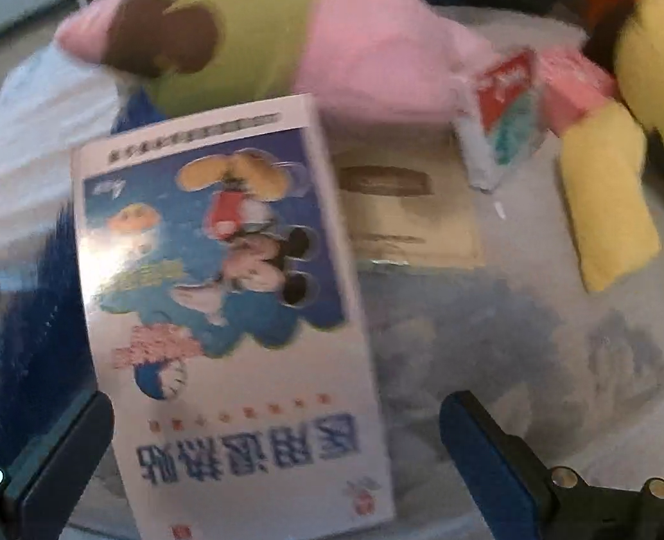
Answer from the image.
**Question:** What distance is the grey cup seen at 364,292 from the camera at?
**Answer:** No grey cup in view, so I can't say.

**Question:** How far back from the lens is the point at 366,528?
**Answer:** The camera sees the point at 366,528 at a depth of 0.137m.

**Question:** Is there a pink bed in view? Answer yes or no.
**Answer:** No

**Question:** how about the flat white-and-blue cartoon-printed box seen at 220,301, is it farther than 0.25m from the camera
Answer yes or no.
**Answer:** No

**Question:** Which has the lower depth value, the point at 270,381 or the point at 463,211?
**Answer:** Measured from the camera, the closer of the point at 270,381 and the point at 463,211 is the point at 270,381.

